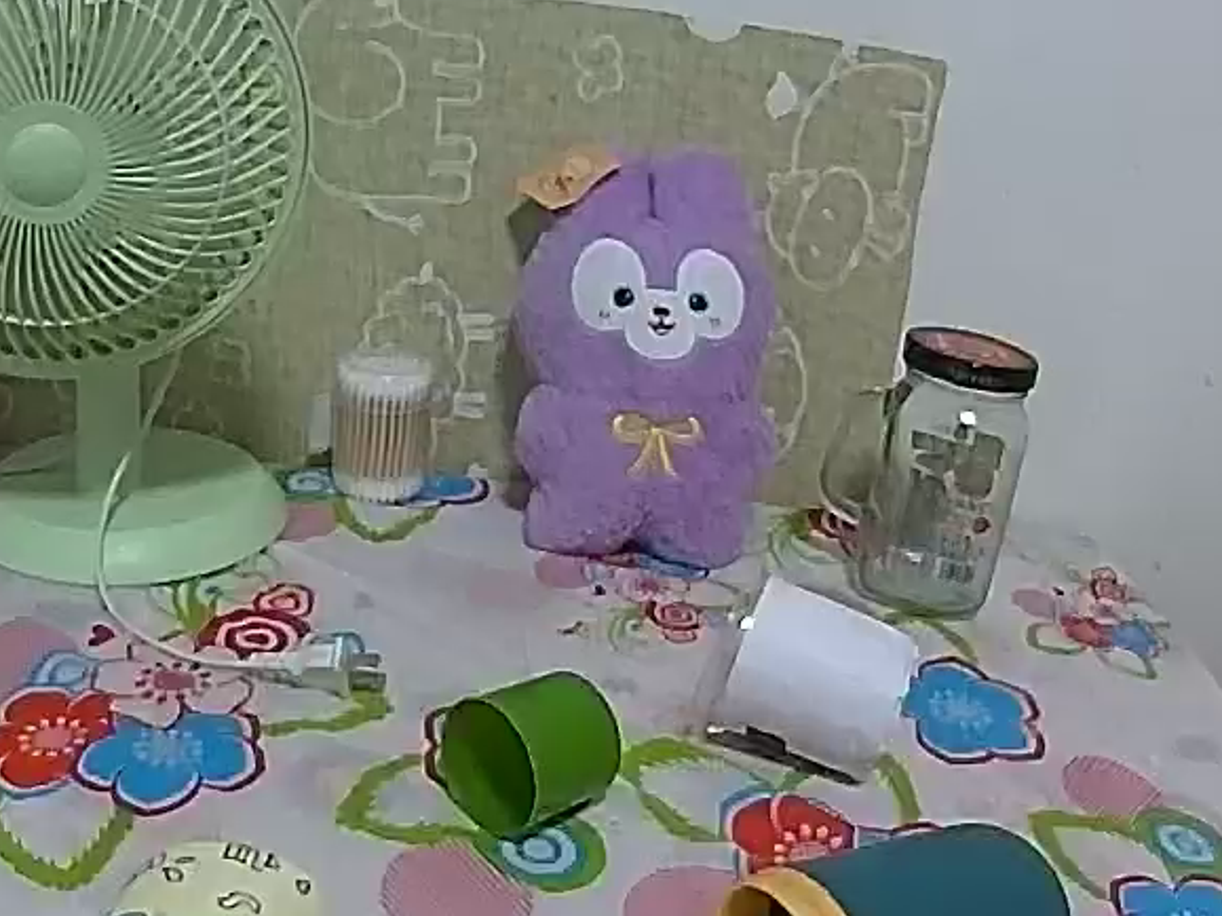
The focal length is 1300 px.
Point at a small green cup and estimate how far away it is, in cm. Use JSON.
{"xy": [524, 752], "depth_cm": 44.5}
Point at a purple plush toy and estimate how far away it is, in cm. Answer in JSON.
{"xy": [642, 294], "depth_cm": 65.2}
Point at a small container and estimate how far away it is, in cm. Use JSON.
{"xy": [936, 522], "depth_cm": 63.6}
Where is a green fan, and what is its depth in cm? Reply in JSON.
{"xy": [55, 93], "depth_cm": 47.8}
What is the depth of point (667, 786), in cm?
50.2
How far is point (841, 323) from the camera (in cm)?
73.3
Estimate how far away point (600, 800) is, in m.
0.493
